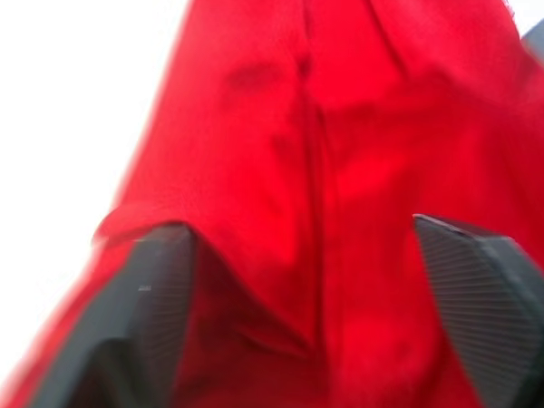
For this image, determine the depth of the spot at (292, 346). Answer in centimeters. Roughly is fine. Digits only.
11
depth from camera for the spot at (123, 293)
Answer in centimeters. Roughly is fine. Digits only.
6
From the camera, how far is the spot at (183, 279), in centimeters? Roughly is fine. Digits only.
8
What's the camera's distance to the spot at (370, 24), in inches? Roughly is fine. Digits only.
7
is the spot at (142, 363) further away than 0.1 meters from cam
Nope
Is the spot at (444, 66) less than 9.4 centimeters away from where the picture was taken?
Nope
